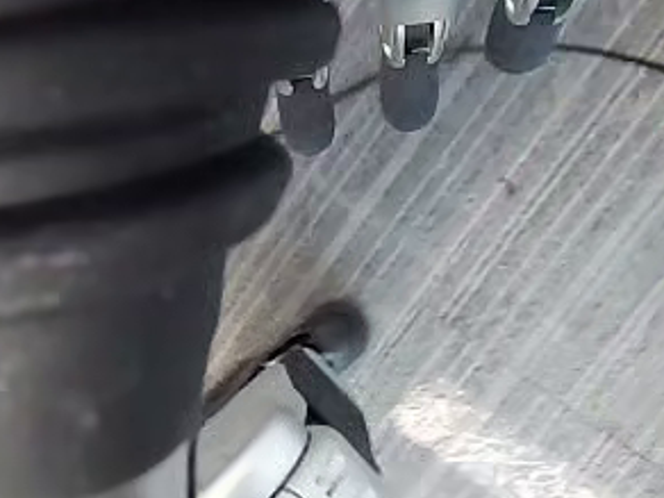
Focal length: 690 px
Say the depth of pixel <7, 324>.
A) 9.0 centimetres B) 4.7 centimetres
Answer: B) 4.7 centimetres
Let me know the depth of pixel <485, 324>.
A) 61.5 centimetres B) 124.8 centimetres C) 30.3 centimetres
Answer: A) 61.5 centimetres
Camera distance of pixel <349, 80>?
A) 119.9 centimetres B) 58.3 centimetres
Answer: B) 58.3 centimetres
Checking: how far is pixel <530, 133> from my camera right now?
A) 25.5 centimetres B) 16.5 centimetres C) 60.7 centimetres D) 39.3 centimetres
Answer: C) 60.7 centimetres
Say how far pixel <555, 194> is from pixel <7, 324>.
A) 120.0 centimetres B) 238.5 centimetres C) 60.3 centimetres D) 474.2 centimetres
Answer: C) 60.3 centimetres
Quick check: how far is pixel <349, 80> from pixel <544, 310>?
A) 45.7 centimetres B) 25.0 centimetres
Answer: B) 25.0 centimetres
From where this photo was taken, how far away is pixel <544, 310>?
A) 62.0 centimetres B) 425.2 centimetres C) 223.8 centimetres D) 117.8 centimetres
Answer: A) 62.0 centimetres
